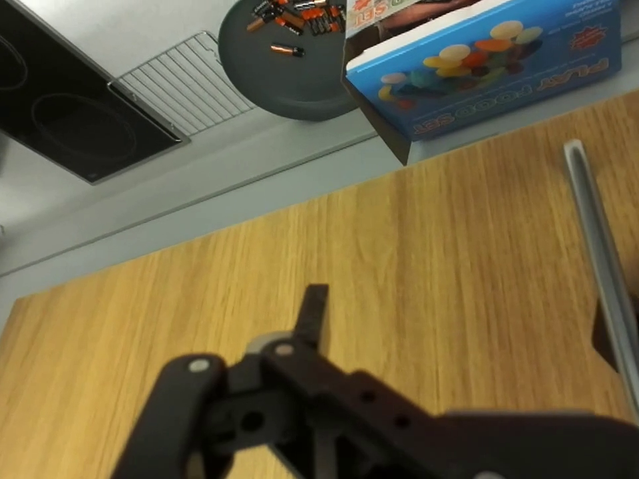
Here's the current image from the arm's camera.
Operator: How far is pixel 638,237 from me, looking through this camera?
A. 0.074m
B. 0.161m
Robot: B
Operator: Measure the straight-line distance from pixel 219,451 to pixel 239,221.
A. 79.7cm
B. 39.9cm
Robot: A
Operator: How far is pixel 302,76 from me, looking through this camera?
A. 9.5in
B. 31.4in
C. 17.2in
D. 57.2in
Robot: B
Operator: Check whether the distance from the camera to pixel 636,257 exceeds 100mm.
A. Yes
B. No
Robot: A
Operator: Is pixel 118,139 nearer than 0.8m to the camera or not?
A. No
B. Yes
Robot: A
